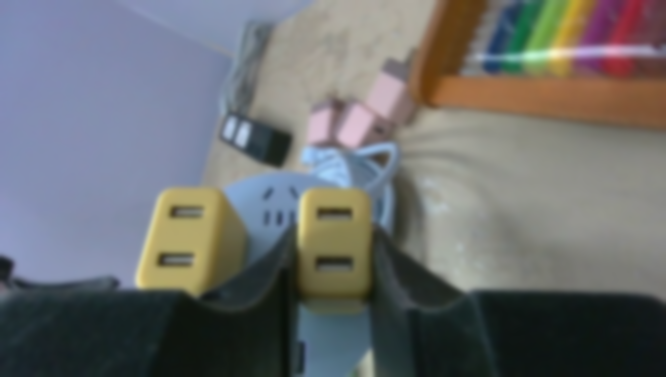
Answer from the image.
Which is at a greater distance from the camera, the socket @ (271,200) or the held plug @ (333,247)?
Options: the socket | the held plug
the socket
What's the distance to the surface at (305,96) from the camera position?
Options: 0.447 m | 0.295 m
0.447 m
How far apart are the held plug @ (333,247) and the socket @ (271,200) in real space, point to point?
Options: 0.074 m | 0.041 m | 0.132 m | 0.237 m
0.074 m
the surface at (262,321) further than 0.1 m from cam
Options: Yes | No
No
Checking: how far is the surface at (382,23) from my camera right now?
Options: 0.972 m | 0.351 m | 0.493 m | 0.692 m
0.351 m
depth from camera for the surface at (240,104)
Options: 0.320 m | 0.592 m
0.592 m
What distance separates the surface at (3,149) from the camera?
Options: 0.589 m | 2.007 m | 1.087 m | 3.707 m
0.589 m
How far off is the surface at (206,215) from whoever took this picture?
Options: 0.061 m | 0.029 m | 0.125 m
0.125 m
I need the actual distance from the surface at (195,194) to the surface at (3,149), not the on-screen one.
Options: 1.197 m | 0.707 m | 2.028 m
0.707 m
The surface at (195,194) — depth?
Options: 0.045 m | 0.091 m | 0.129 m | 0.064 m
0.129 m
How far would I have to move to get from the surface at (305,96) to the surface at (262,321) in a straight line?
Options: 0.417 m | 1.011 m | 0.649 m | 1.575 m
0.417 m
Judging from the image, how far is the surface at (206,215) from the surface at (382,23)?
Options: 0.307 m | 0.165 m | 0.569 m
0.307 m
